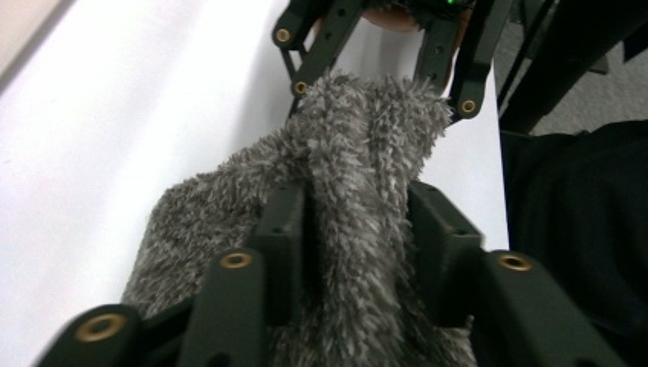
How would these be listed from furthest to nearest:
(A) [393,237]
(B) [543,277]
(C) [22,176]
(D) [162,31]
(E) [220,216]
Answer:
(D) [162,31], (C) [22,176], (E) [220,216], (A) [393,237], (B) [543,277]

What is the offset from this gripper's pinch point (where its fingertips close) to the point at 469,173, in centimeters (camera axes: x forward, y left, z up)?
(9.2, -8.1, 1.4)

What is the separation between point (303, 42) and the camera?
0.147 metres

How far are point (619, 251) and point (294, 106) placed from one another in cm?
26.0

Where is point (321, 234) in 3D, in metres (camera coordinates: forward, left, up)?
(0.085, 0.001, -0.013)

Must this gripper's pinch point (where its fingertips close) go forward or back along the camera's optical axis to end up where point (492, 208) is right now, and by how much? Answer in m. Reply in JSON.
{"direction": "forward", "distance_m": 0.085}

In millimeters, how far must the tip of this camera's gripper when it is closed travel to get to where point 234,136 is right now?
114

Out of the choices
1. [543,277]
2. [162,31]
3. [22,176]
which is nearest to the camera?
[543,277]

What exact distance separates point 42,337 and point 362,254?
0.171 m

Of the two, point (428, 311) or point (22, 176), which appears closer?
point (428, 311)

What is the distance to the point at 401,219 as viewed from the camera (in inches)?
3.45

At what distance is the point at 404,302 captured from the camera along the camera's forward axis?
0.083 m

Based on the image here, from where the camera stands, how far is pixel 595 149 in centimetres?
29.8

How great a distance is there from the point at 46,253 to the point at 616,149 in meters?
0.421

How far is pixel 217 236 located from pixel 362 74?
0.163 meters

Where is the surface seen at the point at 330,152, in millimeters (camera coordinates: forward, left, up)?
(89, -2, 8)

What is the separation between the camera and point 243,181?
104 mm

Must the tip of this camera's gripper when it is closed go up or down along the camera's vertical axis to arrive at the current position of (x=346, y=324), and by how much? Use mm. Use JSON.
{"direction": "down", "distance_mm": 25}

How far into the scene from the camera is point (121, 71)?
210 mm

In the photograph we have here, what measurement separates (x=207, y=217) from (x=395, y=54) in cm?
18.5

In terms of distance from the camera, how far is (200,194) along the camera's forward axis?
10.9cm

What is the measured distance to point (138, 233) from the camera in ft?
0.576

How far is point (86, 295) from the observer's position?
0.162m

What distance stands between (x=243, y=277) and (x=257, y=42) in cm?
20.4

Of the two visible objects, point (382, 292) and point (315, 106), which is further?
point (315, 106)

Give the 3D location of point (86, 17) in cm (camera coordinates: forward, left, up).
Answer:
(22.3, 16.1, 11.2)

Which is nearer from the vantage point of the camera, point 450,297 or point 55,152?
point 450,297
